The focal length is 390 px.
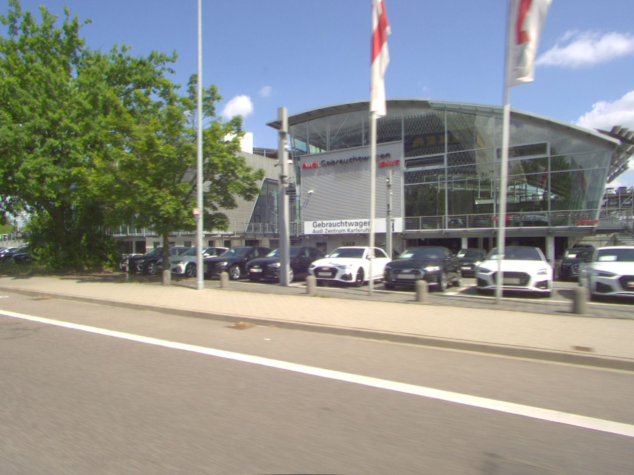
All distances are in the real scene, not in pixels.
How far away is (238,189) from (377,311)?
8.35 metres

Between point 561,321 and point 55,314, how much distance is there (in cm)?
1030

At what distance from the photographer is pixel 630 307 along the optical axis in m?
8.88

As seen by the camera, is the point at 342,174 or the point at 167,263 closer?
the point at 167,263

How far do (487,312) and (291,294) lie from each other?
194 inches

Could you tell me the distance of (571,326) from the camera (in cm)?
661

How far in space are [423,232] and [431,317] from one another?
20.2 meters

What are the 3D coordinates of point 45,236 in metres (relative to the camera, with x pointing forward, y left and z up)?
(19.05, 13.73, 0.04)

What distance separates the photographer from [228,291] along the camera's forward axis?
11010 mm

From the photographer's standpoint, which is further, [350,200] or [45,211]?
[350,200]

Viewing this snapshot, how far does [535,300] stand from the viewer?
9990 mm

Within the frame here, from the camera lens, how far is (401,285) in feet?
38.7

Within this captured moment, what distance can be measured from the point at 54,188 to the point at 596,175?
106 feet

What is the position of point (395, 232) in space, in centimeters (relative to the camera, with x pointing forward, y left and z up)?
(2777, -549, 35)

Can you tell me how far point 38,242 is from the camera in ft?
62.0

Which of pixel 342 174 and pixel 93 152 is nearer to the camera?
pixel 93 152

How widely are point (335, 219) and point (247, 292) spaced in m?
21.0

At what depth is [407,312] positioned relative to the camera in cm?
788

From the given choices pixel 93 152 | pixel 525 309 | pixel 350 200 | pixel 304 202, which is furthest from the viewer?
pixel 304 202

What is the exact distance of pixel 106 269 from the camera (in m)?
20.6

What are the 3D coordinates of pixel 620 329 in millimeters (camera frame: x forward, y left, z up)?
(6337, -4784, -1404)

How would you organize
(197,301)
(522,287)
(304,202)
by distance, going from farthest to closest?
(304,202) > (522,287) > (197,301)

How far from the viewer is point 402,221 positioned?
2860 cm
